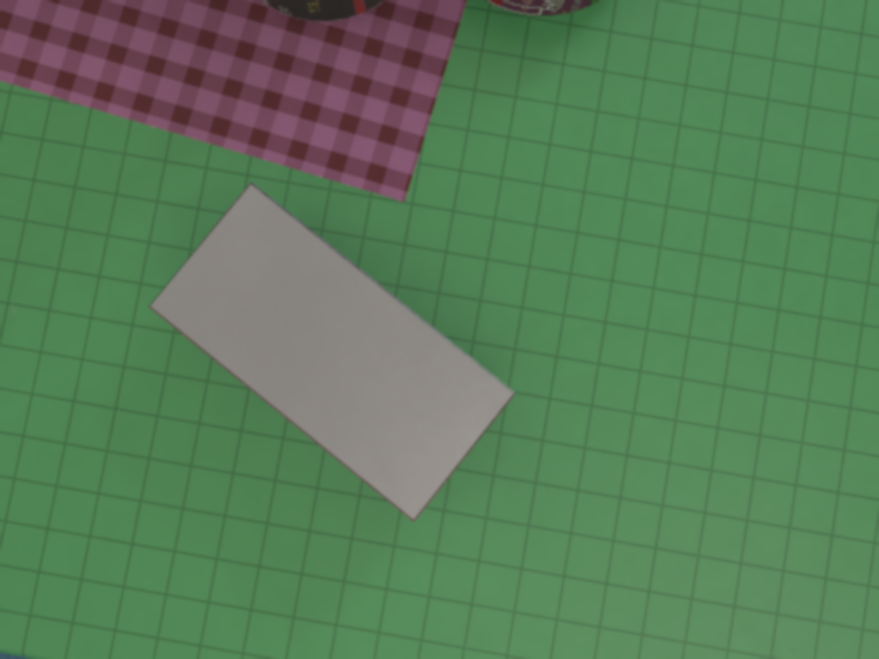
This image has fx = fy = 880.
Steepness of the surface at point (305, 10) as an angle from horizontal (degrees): 90°
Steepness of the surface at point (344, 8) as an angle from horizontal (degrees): 90°
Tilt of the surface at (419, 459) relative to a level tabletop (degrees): 0°
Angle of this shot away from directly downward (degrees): 4°
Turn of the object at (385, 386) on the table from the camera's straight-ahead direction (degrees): 54°
